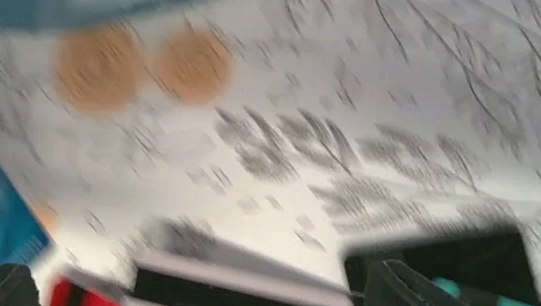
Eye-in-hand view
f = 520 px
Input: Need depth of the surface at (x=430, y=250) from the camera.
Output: 17.4 cm
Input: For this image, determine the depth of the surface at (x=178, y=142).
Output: 18.9 cm
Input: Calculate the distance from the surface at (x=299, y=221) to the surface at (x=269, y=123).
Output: 3.5 cm
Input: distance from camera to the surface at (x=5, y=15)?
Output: 19.8 cm
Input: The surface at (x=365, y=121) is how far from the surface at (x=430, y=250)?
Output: 4.5 cm
